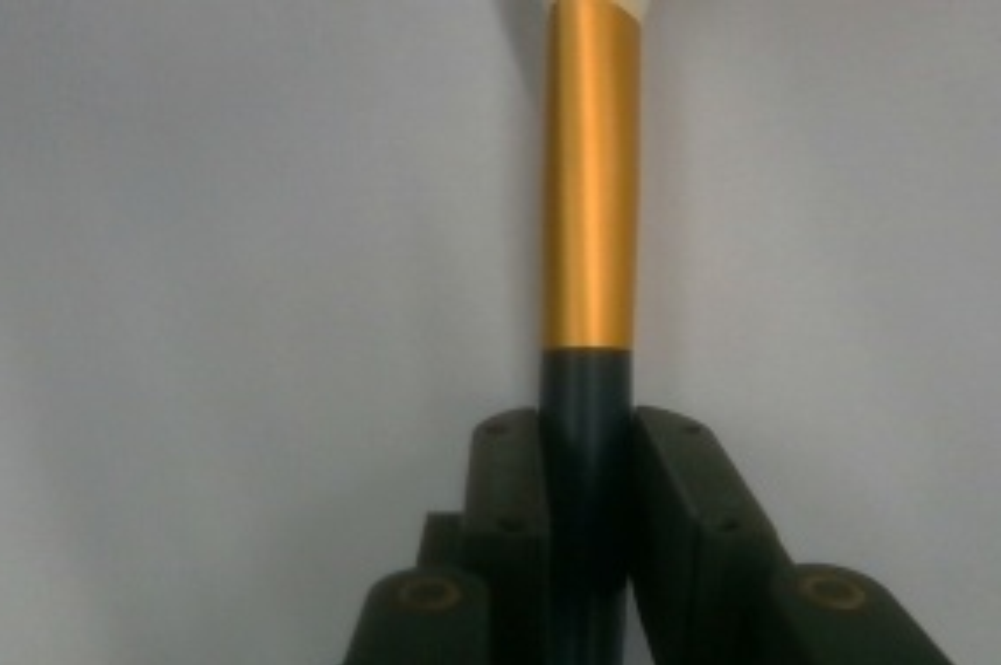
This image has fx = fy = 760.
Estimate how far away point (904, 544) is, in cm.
11.6
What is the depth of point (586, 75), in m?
0.086
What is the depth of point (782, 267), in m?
0.118
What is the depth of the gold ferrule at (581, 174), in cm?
9.2
